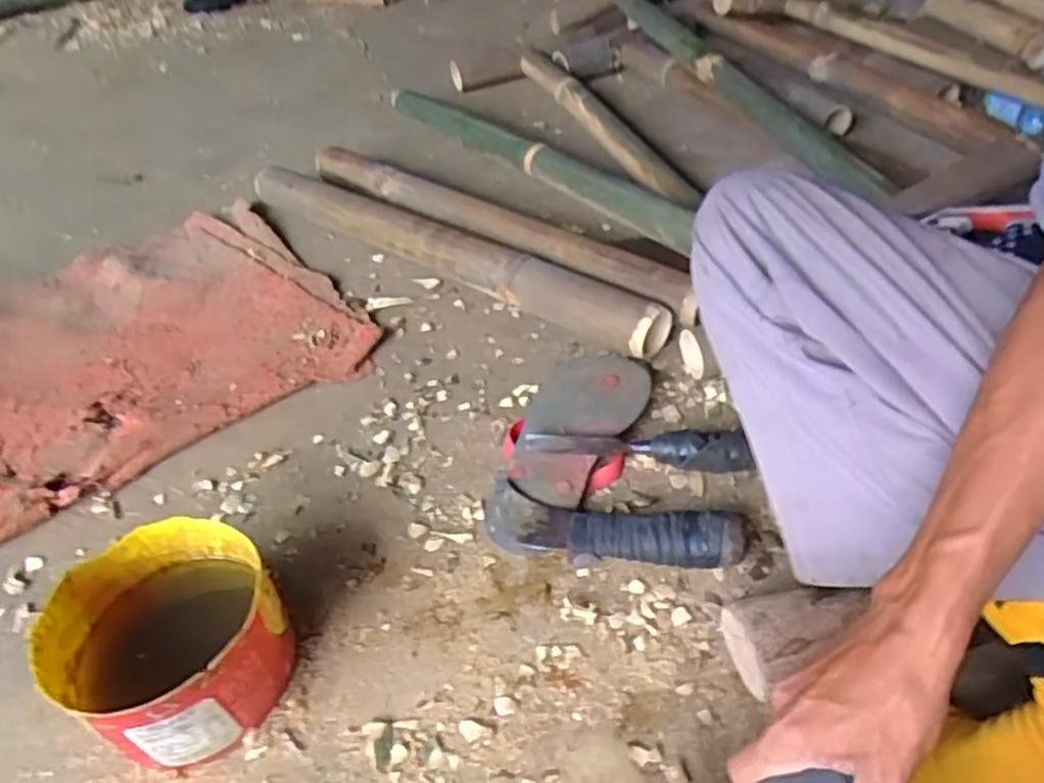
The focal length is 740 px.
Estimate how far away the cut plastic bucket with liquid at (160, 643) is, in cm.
53.8
